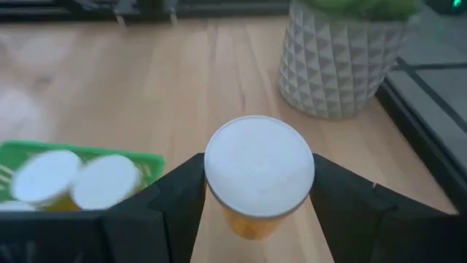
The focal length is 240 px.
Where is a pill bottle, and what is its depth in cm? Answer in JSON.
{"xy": [259, 179], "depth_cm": 9.1}
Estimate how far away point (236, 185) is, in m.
0.090
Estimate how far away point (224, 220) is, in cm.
22.1
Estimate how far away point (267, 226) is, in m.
0.096
